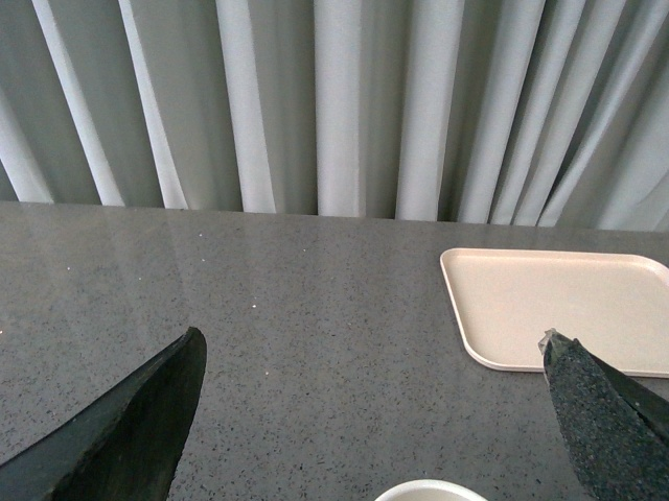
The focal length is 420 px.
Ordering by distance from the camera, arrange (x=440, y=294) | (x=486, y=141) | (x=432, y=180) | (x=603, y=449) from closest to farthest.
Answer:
(x=603, y=449)
(x=440, y=294)
(x=486, y=141)
(x=432, y=180)

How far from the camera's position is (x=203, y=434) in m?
0.34

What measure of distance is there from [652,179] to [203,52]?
2.244ft

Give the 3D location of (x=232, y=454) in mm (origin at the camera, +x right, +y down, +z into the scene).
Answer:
(-80, 157, 328)

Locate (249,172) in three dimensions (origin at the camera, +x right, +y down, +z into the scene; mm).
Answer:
(-134, -133, 664)

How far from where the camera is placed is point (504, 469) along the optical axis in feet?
1.05

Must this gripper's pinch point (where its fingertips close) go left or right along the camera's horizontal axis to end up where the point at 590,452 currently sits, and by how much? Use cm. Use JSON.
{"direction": "right", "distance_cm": 4.3}

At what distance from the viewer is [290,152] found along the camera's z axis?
66.7 centimetres

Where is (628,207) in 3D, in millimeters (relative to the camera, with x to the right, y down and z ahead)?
(462, -77, 646)

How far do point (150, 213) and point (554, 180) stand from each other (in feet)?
2.15

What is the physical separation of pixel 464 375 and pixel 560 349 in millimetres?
329

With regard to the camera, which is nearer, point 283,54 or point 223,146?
point 283,54

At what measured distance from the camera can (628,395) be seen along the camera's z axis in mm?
76

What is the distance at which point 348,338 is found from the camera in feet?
1.45

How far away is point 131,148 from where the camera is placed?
684 mm

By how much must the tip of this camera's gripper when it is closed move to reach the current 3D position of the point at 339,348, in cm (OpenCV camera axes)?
(-0.3, 7.3, 32.7)

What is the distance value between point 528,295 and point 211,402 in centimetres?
38.4

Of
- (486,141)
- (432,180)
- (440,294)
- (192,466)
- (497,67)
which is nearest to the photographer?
(192,466)

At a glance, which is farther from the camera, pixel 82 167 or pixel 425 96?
pixel 82 167

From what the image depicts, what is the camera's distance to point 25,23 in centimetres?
58.4

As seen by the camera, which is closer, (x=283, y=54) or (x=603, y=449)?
(x=603, y=449)

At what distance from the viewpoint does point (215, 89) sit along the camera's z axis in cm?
62.6

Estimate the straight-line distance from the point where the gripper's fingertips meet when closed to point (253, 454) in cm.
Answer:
27.3

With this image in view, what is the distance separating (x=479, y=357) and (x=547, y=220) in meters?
0.38

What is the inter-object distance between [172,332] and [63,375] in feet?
0.35

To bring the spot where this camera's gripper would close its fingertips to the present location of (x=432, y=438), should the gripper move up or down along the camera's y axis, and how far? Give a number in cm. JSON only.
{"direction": "down", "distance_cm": 12.9}

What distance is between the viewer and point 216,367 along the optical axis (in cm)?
40.5
